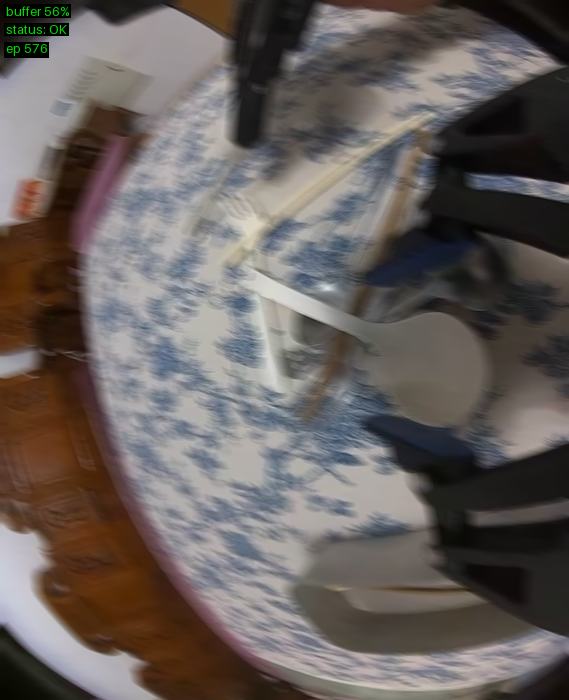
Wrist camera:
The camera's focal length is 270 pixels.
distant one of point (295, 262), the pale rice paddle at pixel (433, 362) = point (295, 262)
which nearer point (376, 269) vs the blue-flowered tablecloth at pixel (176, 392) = point (376, 269)
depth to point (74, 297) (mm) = 471
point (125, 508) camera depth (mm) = 771
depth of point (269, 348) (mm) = 190
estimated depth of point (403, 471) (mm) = 148
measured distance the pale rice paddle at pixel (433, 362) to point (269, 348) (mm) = 110
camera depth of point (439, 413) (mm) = 120
